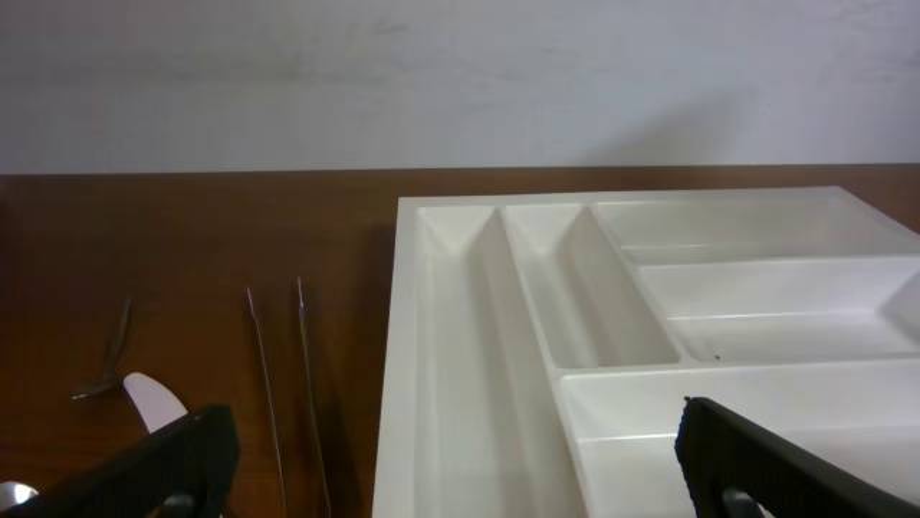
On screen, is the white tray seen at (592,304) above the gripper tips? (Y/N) Y.
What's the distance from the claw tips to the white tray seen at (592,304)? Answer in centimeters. 29.6 centimeters.
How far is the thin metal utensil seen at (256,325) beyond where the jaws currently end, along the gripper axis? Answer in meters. Roughly 0.228 meters.
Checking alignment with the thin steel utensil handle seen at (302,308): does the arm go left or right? It's left for the thin steel utensil handle seen at (302,308).
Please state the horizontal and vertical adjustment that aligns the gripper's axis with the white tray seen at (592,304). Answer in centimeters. To center the white tray seen at (592,304) on the tool axis, the gripper moves 10.5 centimeters right and 12.3 centimeters down.
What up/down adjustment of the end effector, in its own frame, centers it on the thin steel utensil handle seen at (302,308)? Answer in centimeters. The up/down offset of the thin steel utensil handle seen at (302,308) from the tool axis, in gripper coordinates, is 12.7 centimeters down.
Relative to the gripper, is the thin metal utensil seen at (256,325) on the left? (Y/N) Y.
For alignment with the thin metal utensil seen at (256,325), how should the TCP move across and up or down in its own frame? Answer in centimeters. To line the gripper up with the thin metal utensil seen at (256,325) in its own frame, it should move 15.8 centimeters left and 13.1 centimeters down.
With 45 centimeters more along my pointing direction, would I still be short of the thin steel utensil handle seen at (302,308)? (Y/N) N.
